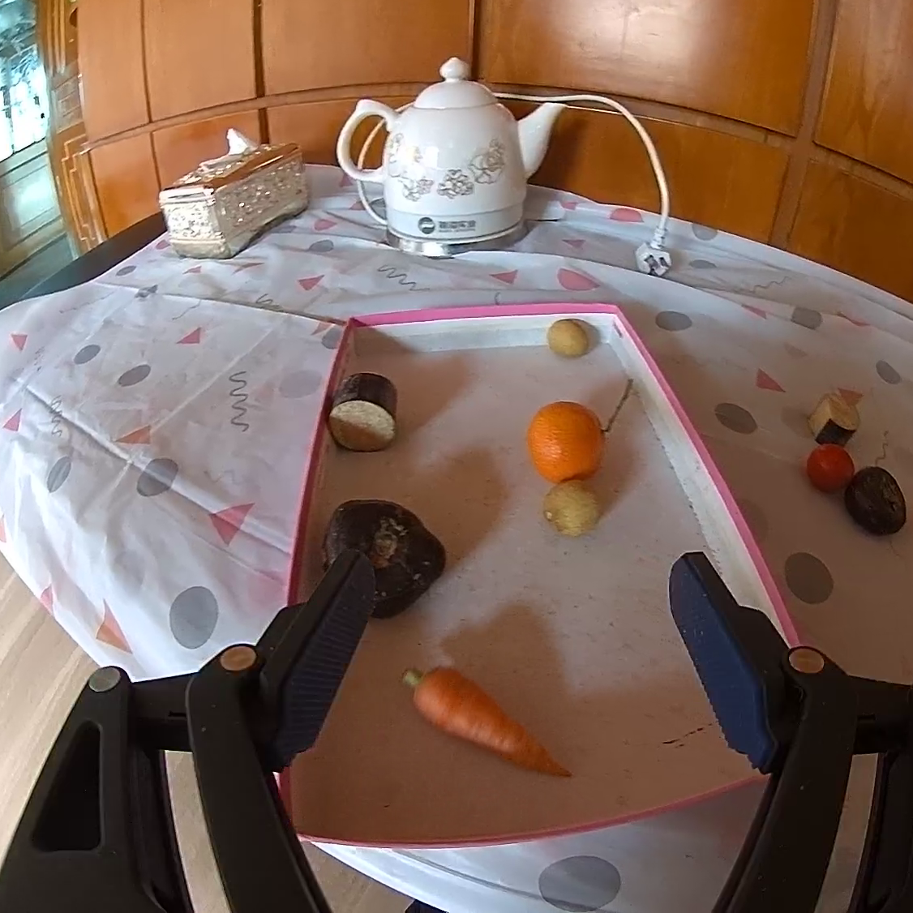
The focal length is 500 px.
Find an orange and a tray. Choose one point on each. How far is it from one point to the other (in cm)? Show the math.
Orange: pixel (567, 442), depth ≈ 22.6 cm
Tray: pixel (563, 625), depth ≈ 19.0 cm
Difference in the image plane ≈ 7.3 cm
Depth difference = 22.6 - 19.0 = 3.6 cm
Total distance = √(difference in the image plane² + depth difference²) = √(7.3² + 3.6²) = 8.1 cm
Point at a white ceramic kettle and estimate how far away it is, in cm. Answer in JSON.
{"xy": [459, 156], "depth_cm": 40.3}
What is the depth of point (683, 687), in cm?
16.8
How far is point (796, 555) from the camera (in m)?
0.221
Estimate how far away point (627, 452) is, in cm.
26.7
